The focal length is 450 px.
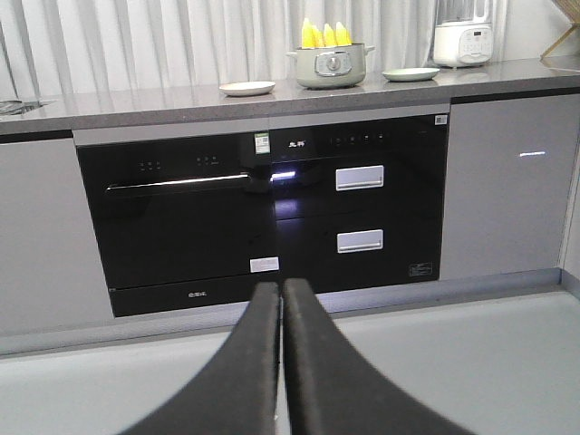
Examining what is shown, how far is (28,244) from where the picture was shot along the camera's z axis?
1.528m

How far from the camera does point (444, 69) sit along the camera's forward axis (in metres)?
1.869

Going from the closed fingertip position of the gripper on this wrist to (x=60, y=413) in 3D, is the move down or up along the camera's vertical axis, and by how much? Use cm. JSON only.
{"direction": "down", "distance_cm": 59.3}

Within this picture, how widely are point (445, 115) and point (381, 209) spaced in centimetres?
39.3

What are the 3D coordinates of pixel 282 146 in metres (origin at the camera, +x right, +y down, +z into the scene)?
(0.009, -0.169, 1.437)

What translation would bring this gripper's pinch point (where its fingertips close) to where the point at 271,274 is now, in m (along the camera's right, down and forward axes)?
(-0.030, 0.248, 1.568)

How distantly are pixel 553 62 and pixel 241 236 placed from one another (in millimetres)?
1394

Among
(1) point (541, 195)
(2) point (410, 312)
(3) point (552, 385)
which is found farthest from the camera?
(2) point (410, 312)

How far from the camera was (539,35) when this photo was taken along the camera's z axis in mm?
2009

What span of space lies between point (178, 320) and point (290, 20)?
1277mm

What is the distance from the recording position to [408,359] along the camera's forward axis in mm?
1553

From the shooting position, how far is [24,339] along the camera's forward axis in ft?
5.191

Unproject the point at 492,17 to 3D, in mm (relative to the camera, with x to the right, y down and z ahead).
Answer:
(906, -776, 1946)

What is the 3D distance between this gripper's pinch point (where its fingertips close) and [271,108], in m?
1.296

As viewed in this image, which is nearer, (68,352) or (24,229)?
(24,229)

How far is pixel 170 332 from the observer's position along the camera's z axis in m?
1.750

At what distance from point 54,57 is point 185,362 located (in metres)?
1.316

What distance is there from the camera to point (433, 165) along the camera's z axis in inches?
59.55

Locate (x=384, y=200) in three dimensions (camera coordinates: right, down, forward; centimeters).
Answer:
(37.6, 0.4, 162.5)

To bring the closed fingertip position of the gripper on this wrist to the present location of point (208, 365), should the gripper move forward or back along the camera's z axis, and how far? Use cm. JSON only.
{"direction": "back", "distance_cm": 4.1}

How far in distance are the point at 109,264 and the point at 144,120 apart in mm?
529

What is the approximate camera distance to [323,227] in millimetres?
1633

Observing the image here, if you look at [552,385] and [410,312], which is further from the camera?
[410,312]

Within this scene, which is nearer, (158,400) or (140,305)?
(158,400)

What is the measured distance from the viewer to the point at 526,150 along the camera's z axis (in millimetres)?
1521

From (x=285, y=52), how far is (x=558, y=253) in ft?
4.334

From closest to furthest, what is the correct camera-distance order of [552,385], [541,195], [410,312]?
1. [552,385]
2. [541,195]
3. [410,312]
